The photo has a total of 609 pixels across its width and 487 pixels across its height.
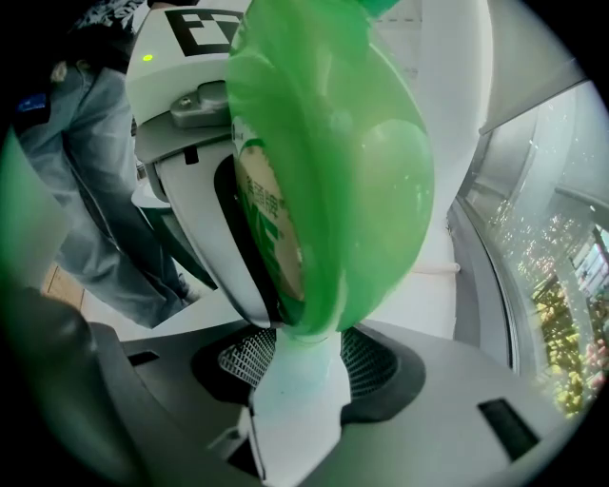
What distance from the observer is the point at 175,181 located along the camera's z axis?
4.2cm
